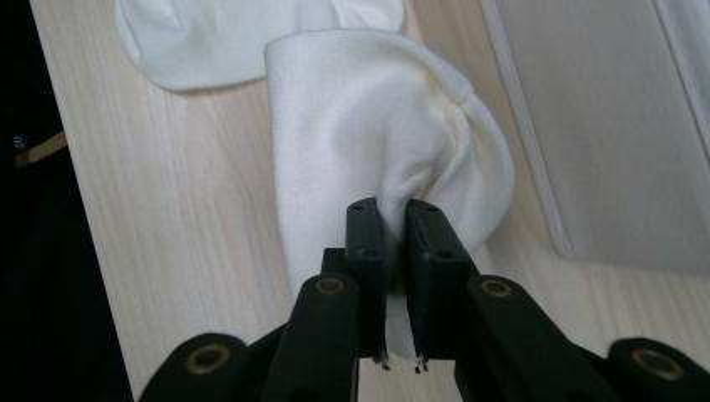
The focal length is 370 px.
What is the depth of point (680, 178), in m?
0.12
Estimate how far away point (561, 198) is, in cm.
18.6
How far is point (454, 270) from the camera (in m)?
0.07
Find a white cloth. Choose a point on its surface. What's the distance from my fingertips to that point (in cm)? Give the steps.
Where the fingertips would meet: pixel (383, 222), depth ~ 11.2 cm
White cloth: pixel (387, 134), depth ~ 10.6 cm
Forward = object depth - fingertip depth = 10.6 - 11.2 = -0.6 cm
Right of the fingertips ~ 0.1 cm
Down from the fingertips ~ -2.6 cm
Straight-line distance = sqrt(forward**2 + right**2 + down**2) = sqrt((-0.6)**2 + 0.1**2 + (-2.6)**2) = 2.7 cm
